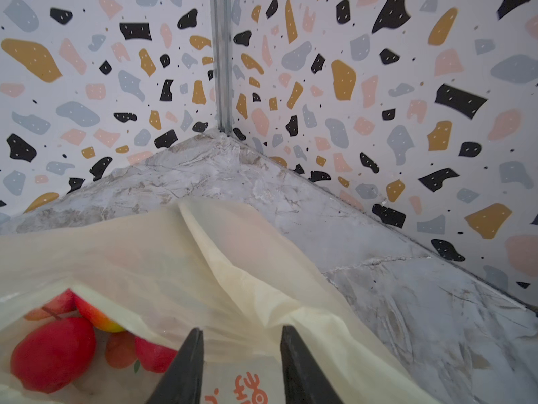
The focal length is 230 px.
What move in the gripper's own frame would carry the fingertips to the red fruit at x=52, y=357? Give it in millimetres. Answer in JSON. Positive means left and up and forward.

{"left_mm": 165, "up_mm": -107, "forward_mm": 59}

